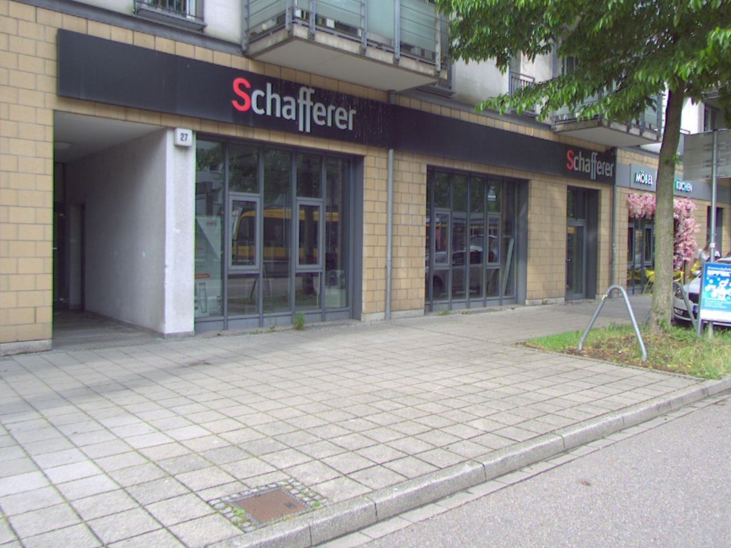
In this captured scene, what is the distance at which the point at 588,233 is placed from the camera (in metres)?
17.0

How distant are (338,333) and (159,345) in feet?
8.93

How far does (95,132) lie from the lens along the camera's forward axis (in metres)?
9.18

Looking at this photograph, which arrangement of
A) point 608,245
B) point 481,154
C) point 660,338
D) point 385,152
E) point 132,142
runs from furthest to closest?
point 608,245 > point 481,154 > point 385,152 > point 132,142 > point 660,338

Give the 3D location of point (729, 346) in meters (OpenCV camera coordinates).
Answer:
(5.34, 1.03, 8.98)

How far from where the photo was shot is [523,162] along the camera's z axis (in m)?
14.0

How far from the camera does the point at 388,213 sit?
11.3 metres

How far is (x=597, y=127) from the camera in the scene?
14623mm

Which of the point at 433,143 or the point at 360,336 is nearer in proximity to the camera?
the point at 360,336

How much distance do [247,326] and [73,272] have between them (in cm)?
492

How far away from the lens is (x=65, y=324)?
9978mm

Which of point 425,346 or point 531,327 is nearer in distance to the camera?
point 425,346

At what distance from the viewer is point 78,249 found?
12519 millimetres

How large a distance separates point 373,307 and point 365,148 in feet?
9.27

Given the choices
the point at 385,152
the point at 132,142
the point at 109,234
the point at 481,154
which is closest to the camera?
the point at 132,142

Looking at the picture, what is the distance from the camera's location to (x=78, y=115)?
7880mm

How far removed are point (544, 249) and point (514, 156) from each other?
2578 mm

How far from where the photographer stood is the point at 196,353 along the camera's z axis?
767 centimetres

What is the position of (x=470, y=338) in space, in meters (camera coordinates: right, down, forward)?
(1.62, 0.96, 9.40)

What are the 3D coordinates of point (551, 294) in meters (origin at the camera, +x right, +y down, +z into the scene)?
(4.65, 0.47, 15.20)

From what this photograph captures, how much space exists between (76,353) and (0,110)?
297 cm

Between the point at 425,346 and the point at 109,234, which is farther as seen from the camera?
the point at 109,234

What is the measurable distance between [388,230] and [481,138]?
3285 mm
